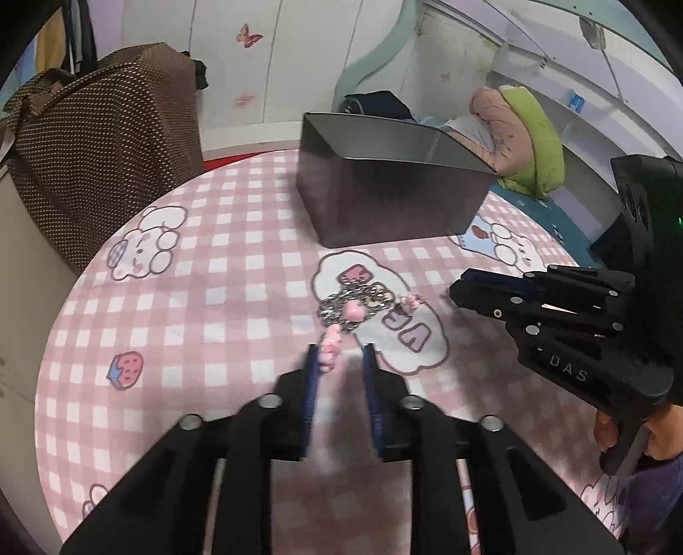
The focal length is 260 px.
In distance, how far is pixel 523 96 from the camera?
919mm

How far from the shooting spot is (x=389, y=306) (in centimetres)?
16.2

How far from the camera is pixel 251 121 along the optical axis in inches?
44.82

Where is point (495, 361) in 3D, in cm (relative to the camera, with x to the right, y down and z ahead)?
(10.0, 5.0, 14.8)

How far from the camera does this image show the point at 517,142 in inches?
38.27

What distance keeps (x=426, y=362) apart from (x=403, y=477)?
6.6 centimetres

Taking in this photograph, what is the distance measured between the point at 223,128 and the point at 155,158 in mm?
848

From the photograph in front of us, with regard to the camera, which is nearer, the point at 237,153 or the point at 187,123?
the point at 187,123

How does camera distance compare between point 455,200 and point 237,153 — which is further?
point 237,153

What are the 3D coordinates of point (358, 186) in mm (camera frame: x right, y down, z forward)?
(9, -59, 148)

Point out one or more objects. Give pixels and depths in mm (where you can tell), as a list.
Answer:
- pink checked tablecloth [192,299]: 139 mm
- open grey metal tin [384,201]: 164 mm
- brown dotted bag [107,141]
- pink bear charm [354,303]: 156 mm

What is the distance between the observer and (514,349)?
0.16m

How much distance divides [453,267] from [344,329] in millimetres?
107

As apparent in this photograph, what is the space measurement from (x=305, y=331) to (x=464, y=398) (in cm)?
9.8

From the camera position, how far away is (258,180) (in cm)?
22.5

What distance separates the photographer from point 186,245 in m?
0.16

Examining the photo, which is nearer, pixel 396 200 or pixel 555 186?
pixel 396 200

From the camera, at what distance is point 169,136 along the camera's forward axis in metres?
0.46
